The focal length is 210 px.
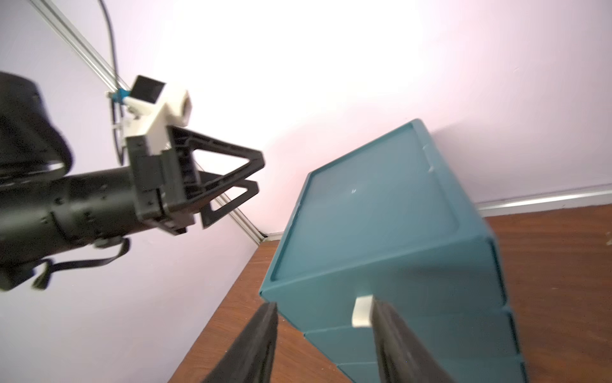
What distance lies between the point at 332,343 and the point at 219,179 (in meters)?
0.193

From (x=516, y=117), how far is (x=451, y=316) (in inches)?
11.67

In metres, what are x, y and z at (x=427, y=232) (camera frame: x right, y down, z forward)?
(0.077, 0.025, 0.144)

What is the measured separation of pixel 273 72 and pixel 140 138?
30.2 cm

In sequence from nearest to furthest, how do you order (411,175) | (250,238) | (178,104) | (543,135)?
1. (411,175)
2. (178,104)
3. (543,135)
4. (250,238)

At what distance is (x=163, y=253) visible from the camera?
1.985 ft

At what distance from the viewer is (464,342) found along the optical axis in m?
0.175

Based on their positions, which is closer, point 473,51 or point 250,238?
point 473,51

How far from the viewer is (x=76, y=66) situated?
0.543 meters

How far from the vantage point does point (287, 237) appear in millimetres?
243

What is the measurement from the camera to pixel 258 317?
79mm

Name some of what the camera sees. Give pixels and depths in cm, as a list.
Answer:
- dark teal cabinet (374,212): 19.2 cm
- bottom drawer (480,368): 19.2 cm
- top drawer (430,291): 15.0 cm

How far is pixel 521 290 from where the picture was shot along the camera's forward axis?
0.915 feet

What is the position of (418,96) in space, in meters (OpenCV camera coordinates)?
(0.165, -0.138, 0.334)

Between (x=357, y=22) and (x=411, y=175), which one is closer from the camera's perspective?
(x=411, y=175)

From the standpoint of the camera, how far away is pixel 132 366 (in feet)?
1.705

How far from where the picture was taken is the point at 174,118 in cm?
22.5

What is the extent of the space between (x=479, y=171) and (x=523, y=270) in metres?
0.152
